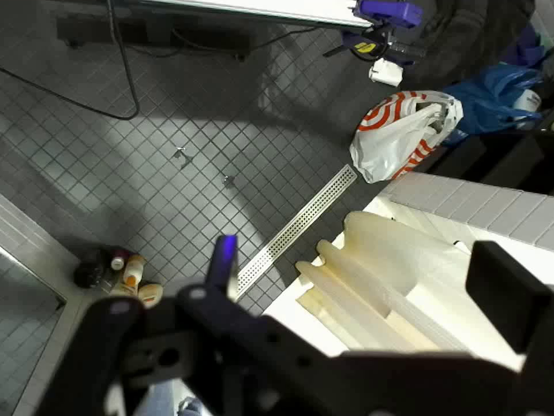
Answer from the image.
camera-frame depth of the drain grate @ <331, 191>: 1.6 m
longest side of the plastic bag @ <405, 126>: 0.4 m
